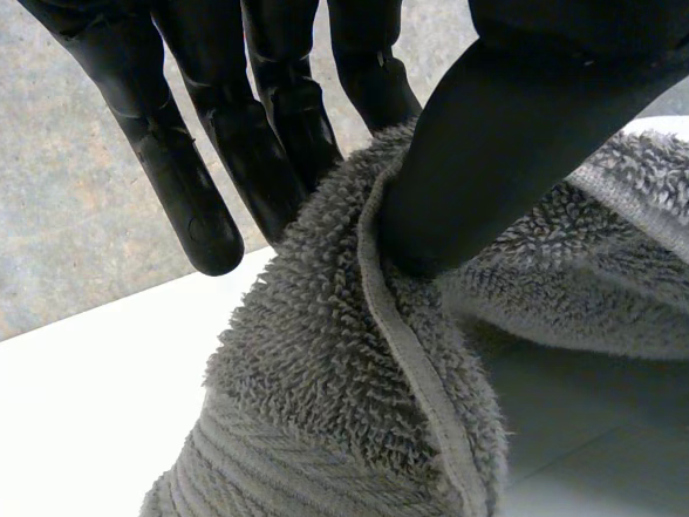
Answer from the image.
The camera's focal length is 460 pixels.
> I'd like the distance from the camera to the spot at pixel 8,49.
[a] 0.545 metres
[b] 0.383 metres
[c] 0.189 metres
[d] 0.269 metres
a
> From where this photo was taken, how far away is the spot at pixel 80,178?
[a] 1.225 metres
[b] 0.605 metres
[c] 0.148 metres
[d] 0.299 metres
b
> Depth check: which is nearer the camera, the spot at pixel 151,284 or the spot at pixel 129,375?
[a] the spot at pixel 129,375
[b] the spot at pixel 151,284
a
